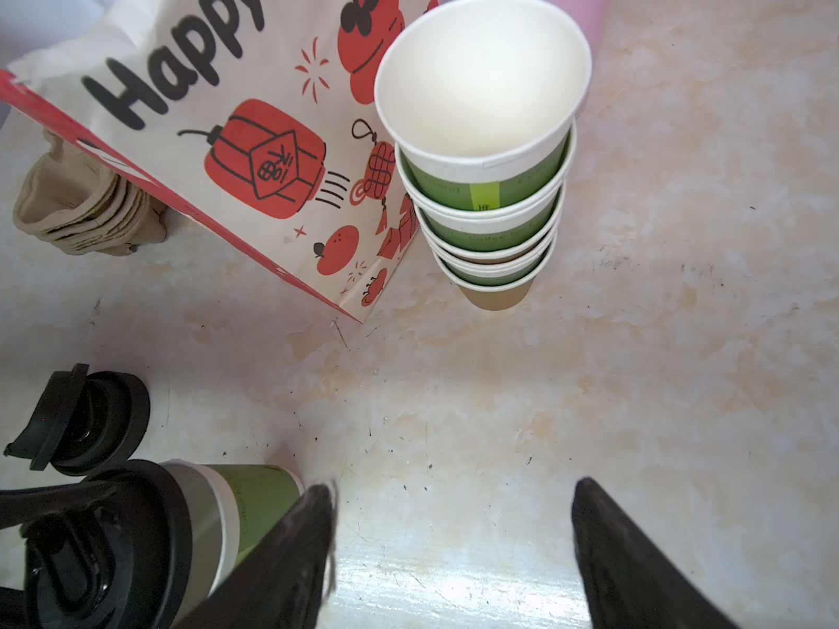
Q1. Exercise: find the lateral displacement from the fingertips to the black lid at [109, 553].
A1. Something like 6.3 in left.

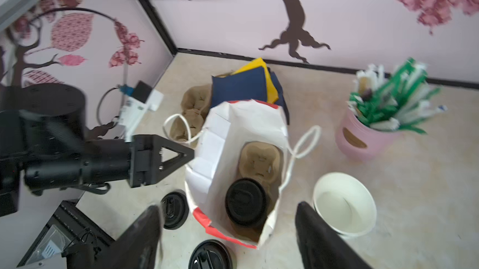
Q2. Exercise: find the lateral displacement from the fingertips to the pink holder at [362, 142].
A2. Something like 11.9 in right.

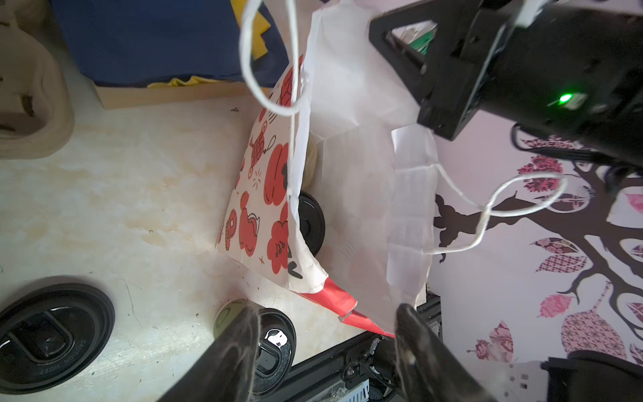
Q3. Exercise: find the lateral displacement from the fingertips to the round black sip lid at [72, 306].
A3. Something like 9.9 in left.

